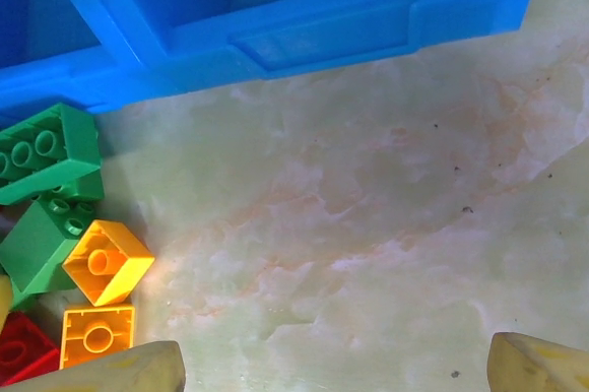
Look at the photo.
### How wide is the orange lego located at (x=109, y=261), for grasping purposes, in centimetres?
My estimate is 3.7cm.

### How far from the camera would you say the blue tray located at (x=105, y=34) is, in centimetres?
15.8cm or so.

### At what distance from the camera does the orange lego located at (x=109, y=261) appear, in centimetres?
Roughly 20.2cm from the viewpoint.

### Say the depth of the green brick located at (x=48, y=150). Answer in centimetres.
That's 20.1cm.

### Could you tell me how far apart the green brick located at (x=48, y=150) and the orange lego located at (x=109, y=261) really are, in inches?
It's about 2.6in.

